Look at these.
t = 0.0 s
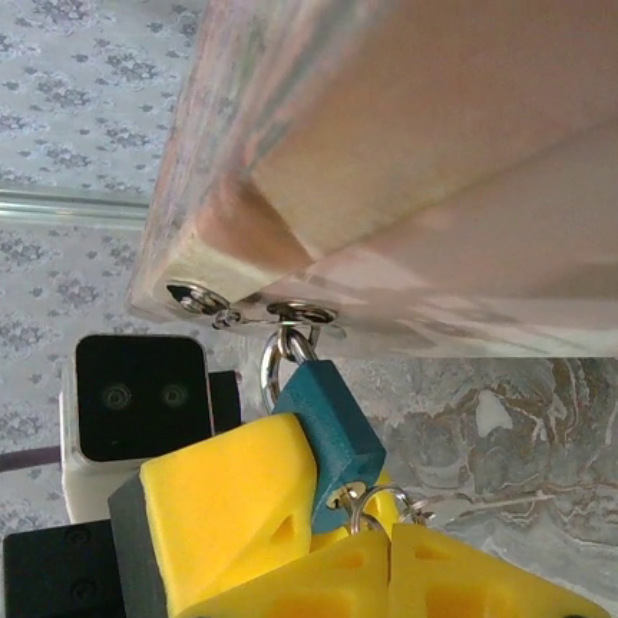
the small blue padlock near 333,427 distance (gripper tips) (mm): 24
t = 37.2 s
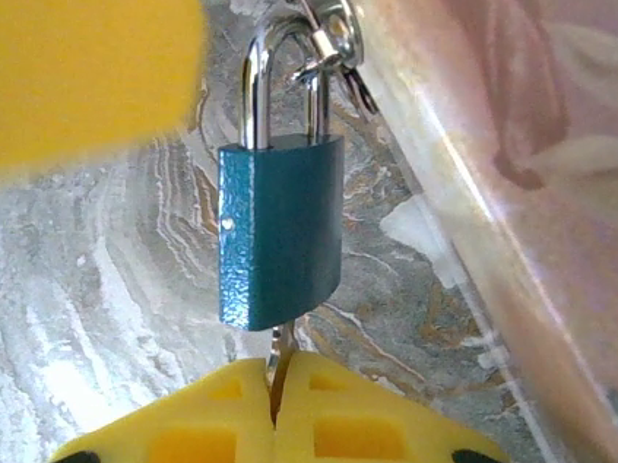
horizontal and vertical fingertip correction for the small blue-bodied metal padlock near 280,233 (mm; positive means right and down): 1, -32
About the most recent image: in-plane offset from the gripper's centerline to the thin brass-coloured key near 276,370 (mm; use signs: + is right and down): 0, -9
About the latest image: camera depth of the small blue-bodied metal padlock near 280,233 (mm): 77
